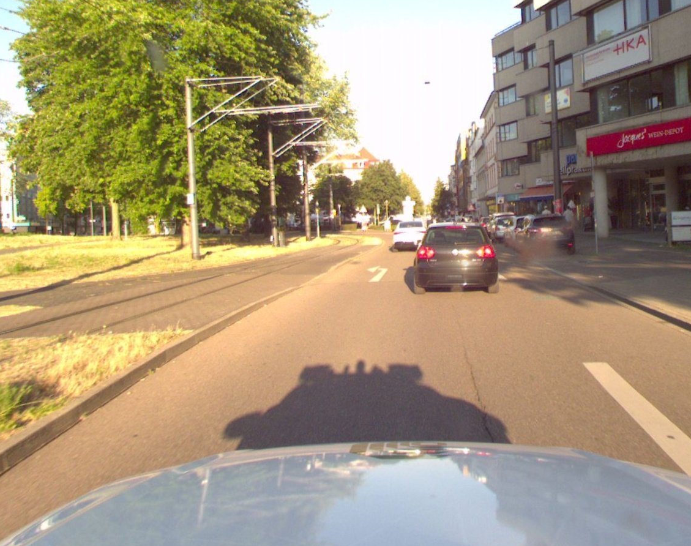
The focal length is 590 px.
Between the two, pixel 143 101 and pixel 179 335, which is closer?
pixel 179 335

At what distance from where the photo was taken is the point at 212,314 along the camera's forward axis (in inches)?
386

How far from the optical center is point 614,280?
1318 centimetres

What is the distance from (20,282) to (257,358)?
13648mm

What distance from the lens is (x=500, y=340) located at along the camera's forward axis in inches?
294

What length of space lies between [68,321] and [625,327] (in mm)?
8642

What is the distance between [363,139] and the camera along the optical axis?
64066 mm

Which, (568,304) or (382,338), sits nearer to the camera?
(382,338)

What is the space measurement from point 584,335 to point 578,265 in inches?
431

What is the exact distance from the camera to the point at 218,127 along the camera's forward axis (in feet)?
87.2

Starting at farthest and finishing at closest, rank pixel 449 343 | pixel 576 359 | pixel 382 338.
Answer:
pixel 382 338
pixel 449 343
pixel 576 359

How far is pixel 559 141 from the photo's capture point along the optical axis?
3868 cm

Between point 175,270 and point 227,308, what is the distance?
10602 millimetres

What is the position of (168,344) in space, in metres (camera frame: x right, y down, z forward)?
(-2.08, 0.82, 7.38)

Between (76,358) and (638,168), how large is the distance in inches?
1212

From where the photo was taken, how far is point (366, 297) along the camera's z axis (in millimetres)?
12242

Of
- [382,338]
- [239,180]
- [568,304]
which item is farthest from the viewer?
[239,180]

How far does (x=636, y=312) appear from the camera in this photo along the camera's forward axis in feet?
30.1

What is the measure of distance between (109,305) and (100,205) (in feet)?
101

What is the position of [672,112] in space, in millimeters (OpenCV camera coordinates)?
(13682, -6597, 23300)

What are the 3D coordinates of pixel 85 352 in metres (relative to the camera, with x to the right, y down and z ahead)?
(-2.92, 0.86, 7.11)

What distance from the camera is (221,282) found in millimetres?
15959
